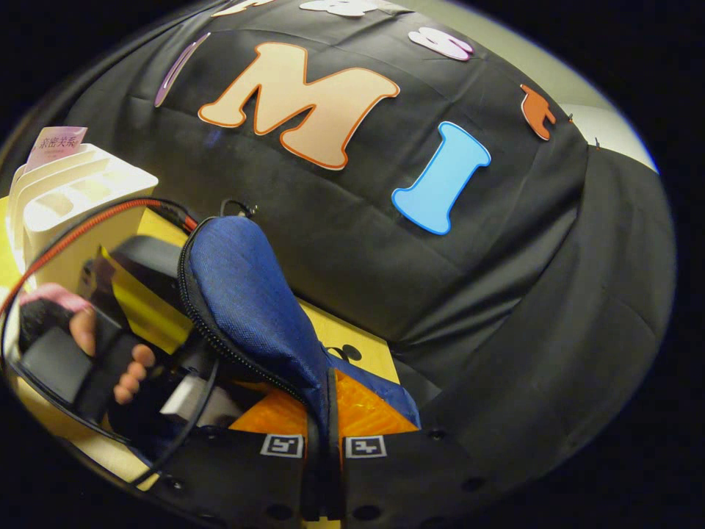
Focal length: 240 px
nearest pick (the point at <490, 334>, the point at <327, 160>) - The point at <327, 160>
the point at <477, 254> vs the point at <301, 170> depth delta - 72 mm
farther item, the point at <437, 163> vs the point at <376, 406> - The point at <437, 163>
